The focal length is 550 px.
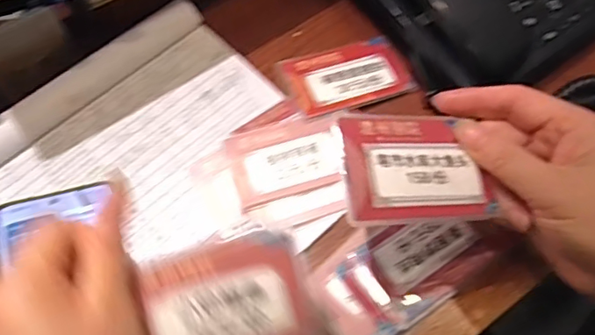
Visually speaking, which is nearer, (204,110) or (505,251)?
(505,251)

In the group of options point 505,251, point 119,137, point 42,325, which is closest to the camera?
point 42,325

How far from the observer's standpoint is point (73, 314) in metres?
0.228

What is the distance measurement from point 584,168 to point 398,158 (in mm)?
89

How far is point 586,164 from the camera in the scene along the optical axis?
26.7 centimetres

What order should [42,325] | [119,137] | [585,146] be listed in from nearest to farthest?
[42,325], [585,146], [119,137]

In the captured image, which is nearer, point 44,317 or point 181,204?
point 44,317

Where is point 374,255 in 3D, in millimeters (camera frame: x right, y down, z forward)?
(48, 56, 346)

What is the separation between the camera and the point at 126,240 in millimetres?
355

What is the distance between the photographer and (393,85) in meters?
0.407

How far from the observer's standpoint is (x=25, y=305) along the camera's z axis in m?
0.221

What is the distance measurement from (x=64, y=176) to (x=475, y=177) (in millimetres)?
268

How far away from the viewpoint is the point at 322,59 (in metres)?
0.416

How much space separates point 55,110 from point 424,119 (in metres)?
0.262

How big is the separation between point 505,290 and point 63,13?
1.205ft

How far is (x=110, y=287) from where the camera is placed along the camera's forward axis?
24.0 centimetres

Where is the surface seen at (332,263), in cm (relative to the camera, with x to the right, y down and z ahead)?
(2.2, 6.1, 34.9)

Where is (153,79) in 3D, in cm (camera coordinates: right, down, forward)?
(-10.9, -6.7, 41.6)

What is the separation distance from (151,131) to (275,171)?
0.097m

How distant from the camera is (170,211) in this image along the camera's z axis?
367mm

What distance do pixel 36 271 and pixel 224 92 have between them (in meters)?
0.213

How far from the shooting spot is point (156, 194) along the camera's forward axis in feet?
1.219

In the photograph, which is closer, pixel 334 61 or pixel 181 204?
pixel 181 204
